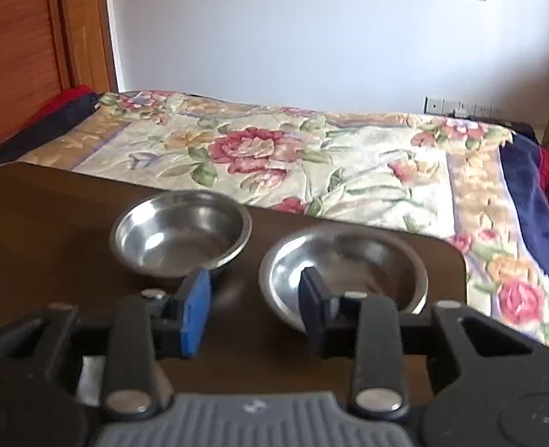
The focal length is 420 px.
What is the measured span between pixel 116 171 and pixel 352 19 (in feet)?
4.517

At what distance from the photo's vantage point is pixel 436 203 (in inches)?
37.17

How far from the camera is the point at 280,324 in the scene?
34.2cm

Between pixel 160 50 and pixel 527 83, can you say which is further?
pixel 160 50

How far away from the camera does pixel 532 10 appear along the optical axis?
152.4 cm

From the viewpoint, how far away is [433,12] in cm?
169.8

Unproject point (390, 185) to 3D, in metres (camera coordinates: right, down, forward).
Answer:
(0.283, -0.089, 1.012)

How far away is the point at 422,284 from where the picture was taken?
1.031ft

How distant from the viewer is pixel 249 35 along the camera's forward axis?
79.82 inches

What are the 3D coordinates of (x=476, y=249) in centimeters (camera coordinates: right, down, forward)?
(41.2, 6.0, 80.3)

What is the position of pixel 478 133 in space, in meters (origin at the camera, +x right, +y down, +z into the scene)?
(0.629, -0.261, 1.180)

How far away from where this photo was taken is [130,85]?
7.853 ft

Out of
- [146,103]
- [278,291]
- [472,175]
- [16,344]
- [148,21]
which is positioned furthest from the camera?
[148,21]

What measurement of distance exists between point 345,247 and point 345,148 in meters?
0.866

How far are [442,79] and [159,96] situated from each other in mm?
1320

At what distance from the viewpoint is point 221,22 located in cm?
202.2

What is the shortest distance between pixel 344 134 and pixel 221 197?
921 millimetres

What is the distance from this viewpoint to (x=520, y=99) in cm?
177.9

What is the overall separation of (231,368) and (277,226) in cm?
18.1

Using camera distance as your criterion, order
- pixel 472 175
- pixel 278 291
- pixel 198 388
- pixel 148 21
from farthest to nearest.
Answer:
pixel 148 21
pixel 472 175
pixel 278 291
pixel 198 388

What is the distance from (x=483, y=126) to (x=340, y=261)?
1.088 metres

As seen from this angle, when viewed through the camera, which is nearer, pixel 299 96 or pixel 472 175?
pixel 472 175

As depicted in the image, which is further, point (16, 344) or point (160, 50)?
point (160, 50)
